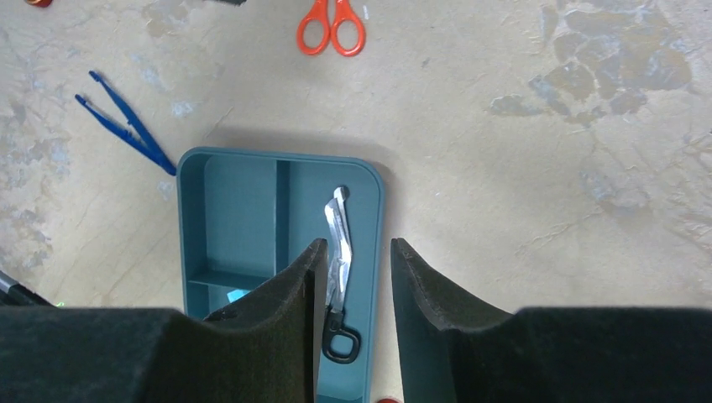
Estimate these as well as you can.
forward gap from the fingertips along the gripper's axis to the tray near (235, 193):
11.0cm
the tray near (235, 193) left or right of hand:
left
